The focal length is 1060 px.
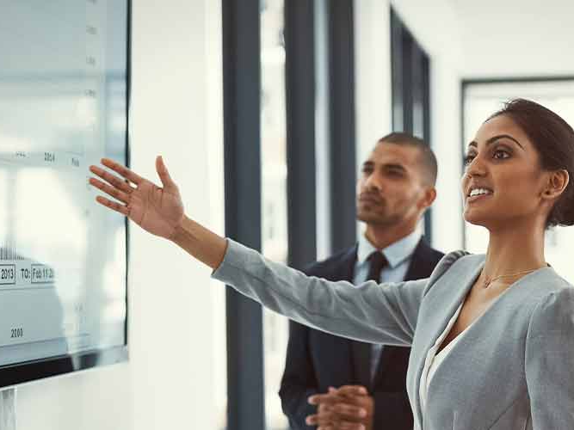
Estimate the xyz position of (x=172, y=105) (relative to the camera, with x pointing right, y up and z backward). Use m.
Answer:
(-0.30, 0.29, -2.87)

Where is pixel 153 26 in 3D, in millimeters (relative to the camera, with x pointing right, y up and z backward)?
(-339, 484, -2770)

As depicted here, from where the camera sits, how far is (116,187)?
6.88 feet

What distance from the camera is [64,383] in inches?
93.2

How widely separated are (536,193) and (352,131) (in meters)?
3.31

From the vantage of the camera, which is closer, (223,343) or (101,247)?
(101,247)

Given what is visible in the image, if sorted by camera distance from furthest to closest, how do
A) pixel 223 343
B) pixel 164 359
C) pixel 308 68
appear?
pixel 308 68, pixel 223 343, pixel 164 359

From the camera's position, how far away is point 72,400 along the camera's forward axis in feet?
7.87

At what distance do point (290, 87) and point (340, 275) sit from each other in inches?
64.0

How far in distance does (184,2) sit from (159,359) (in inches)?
38.0

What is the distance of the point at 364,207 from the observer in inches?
135

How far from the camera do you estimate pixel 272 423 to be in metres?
4.20

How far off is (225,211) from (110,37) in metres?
1.24

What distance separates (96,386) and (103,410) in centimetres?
7

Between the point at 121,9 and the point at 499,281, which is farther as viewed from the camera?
the point at 121,9

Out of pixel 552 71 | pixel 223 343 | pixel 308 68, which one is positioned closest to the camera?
pixel 223 343

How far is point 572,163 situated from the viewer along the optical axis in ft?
6.67

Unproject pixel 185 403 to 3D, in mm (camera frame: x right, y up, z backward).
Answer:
(-283, -531, -3027)

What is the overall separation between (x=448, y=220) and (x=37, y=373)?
7457 mm

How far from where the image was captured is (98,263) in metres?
2.41

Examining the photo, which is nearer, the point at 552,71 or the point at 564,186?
the point at 564,186

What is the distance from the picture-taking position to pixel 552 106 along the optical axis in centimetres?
1015

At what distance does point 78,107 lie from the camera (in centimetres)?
231
